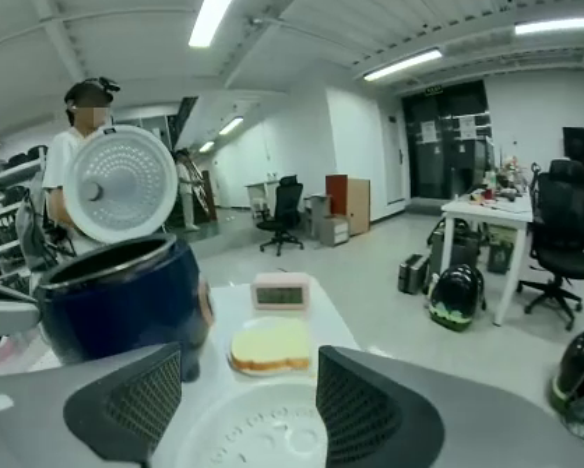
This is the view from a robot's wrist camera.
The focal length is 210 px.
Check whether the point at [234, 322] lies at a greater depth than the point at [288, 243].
No
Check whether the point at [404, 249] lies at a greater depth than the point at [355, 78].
No
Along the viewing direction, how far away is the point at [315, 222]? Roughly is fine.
The point at [315, 222] lies at roughly 3.4 m from the camera.
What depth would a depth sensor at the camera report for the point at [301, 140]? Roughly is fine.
The camera sees the point at [301, 140] at a depth of 3.7 m.
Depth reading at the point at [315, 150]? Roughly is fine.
The camera sees the point at [315, 150] at a depth of 3.5 m.
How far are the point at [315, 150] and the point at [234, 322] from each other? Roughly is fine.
The real-world distance between the point at [315, 150] and the point at [234, 322] is approximately 3.5 m.
